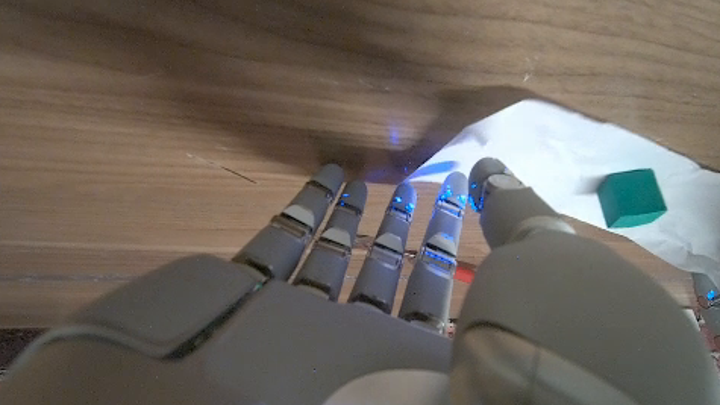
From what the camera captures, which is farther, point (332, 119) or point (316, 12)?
point (332, 119)

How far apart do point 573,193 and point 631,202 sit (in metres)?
0.03

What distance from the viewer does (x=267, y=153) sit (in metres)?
0.18

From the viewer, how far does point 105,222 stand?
0.793 ft

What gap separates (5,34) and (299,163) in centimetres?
10.6

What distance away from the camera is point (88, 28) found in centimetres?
12.1

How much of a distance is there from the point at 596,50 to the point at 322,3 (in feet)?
0.34

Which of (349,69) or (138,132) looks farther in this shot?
(138,132)

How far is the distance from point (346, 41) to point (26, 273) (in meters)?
0.37

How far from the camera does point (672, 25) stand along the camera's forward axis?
0.11 m

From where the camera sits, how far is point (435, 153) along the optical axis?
17.8 centimetres

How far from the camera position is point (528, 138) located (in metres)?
0.16

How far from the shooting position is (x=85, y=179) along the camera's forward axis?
19.8 cm

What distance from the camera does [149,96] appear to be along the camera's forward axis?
0.15 meters

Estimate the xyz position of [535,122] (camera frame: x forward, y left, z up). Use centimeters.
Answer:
(15.5, -8.5, 3.5)

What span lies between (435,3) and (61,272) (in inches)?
14.99

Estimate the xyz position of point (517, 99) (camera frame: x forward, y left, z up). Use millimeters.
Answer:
(145, -70, 42)

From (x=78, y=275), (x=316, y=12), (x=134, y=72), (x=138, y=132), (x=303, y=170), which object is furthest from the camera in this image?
(x=78, y=275)

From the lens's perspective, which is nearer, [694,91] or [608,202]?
[694,91]

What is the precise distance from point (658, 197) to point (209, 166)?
255 mm

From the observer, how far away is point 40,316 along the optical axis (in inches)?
18.42

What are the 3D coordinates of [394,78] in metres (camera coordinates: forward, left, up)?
(0.136, -0.015, 0.045)

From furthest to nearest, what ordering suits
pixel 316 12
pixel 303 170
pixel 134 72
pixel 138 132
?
pixel 303 170
pixel 138 132
pixel 134 72
pixel 316 12
